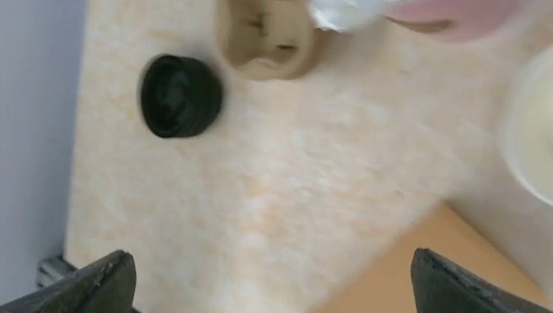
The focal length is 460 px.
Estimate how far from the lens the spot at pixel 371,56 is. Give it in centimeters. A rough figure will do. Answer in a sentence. Looking through the camera, the spot at pixel 371,56 is about 43 centimeters away.
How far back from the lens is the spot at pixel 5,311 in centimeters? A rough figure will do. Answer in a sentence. The photo places the spot at pixel 5,311 at a depth of 9 centimeters.
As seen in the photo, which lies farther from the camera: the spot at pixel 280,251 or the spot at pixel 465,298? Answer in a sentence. Between the spot at pixel 280,251 and the spot at pixel 465,298, the one lying at greater depth is the spot at pixel 280,251.
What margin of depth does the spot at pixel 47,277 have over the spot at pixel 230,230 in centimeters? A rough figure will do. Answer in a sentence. Relative to the spot at pixel 230,230, the spot at pixel 47,277 is further back by 22 centimeters.
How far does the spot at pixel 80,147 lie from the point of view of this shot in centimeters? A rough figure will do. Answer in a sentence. The spot at pixel 80,147 lies at roughly 68 centimeters from the camera.
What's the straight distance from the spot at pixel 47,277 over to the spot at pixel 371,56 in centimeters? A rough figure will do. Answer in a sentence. Taking depth into account, the spot at pixel 47,277 and the spot at pixel 371,56 are 64 centimeters apart.
